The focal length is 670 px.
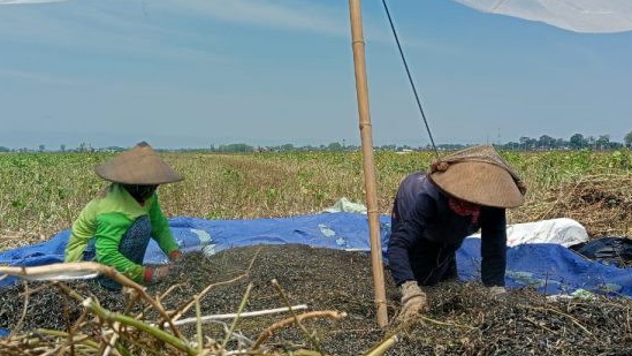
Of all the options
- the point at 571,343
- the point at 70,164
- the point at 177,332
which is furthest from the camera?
the point at 70,164

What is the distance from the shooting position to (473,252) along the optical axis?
16.3ft

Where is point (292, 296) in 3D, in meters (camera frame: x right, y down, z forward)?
(-0.12, 0.60, 3.45)

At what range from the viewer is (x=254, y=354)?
3.06 ft

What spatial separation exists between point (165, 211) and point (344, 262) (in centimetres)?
359

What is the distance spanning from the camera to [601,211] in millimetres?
6414

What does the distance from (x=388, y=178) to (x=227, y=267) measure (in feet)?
26.2

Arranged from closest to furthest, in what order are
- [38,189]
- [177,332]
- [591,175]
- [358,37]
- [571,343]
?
[177,332] → [571,343] → [358,37] → [591,175] → [38,189]

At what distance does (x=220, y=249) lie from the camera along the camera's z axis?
16.1 ft

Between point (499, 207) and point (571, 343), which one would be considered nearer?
point (571, 343)

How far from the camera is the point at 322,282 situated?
12.2 ft

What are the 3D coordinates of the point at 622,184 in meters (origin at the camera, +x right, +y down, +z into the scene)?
(3.00, 0.07, 6.56)

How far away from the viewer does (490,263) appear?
3.48 metres

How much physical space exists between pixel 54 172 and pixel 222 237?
8.51 metres

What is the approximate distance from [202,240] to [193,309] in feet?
5.78

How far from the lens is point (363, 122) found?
3.03 metres

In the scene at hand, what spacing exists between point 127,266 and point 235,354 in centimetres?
277

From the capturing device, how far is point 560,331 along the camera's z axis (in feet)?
7.98

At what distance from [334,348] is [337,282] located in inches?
41.4

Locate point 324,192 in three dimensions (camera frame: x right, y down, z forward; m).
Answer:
(0.11, 0.20, 9.05)

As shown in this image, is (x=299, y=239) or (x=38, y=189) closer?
(x=299, y=239)

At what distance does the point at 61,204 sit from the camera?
24.8 feet

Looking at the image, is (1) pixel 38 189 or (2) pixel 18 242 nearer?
(2) pixel 18 242
